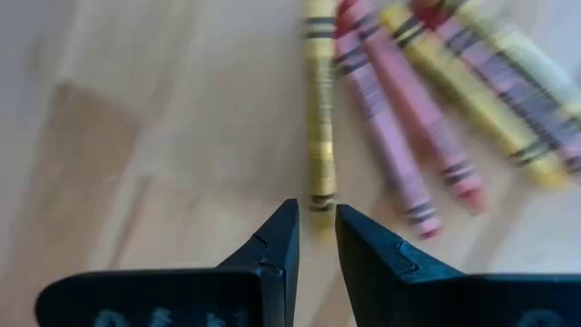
I want to point straight at the yellow crayon at (521, 145). In my camera view, up or down? Tell me briefly.
Answer:
Looks like up.
Does the pink-red crayon at (402, 84) lie left or right of the jaws? Tell me briefly.
Answer:
I'm going with right.
How much should the hand move up or down, in its own frame, to line up with the pink-red crayon at (402, 84) (centimetres)? Tell me briefly.
Answer:
Shift 4.5 cm up to line up.
What's the sideways correction so the jaws line up with the yellow crayon at (521, 145) (centimetres)? Tell me briefly.
Answer:
About 6.9 cm right.
